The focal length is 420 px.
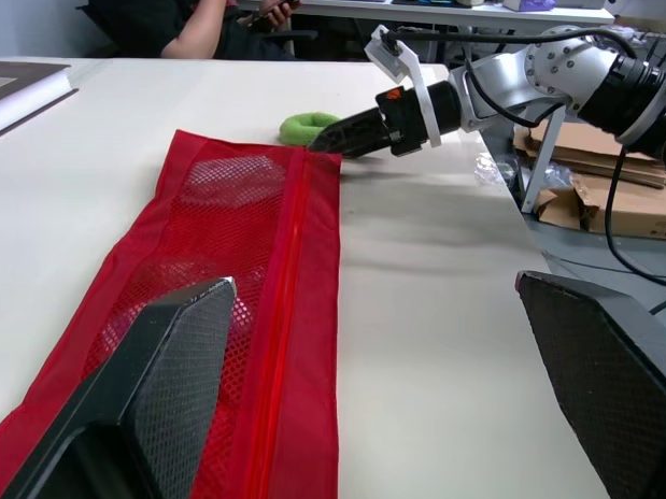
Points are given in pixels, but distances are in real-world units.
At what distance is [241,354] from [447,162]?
1.007 ft

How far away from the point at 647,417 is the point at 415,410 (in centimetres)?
18.9

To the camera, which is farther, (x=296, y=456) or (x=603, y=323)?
(x=296, y=456)

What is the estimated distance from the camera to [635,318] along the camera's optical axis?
0.223ft

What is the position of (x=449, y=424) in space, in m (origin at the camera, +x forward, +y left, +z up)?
(0.230, -0.064, -0.096)

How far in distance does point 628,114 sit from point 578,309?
34.0 cm

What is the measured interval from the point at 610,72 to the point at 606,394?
0.35m

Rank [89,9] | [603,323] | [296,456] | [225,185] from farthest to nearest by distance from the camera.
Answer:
[89,9] > [225,185] > [296,456] > [603,323]

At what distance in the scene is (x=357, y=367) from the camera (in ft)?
0.85

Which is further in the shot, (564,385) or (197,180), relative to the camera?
(197,180)

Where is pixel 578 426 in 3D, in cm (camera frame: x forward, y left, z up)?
(7.7, -4.6, -3.3)

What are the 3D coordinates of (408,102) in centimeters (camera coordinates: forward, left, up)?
(36.8, -6.7, 12.9)

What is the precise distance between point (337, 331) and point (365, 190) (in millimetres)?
172

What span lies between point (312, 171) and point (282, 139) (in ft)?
0.30

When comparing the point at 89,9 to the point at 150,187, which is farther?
the point at 89,9

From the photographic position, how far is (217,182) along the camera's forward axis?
0.38 metres

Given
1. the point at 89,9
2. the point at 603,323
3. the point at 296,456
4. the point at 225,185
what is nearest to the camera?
the point at 603,323

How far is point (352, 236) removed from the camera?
35.5 centimetres

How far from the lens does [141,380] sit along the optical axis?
60mm

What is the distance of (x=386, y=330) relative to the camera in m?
0.28

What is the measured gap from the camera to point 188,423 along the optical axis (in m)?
0.07

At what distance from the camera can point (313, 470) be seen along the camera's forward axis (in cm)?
20.6

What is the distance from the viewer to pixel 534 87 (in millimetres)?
348
